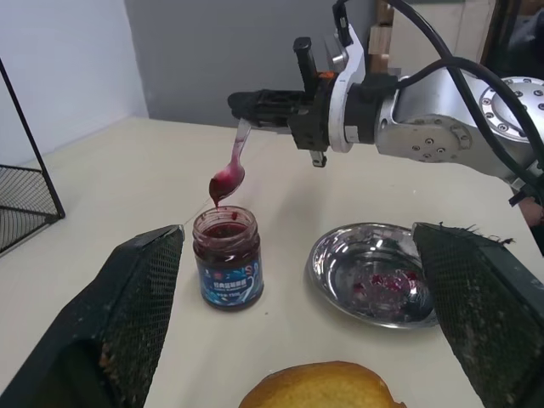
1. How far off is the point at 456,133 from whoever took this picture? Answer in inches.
Estimated at 8.7 inches.
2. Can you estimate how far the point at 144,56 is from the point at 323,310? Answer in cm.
Best guess: 81.6 centimetres.
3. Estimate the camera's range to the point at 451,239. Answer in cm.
Roughly 8.1 centimetres from the viewpoint.
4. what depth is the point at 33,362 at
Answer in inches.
Approximately 2.1 inches.
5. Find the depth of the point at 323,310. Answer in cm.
28.7 centimetres, roughly.
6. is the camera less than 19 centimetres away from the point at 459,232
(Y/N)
Y.
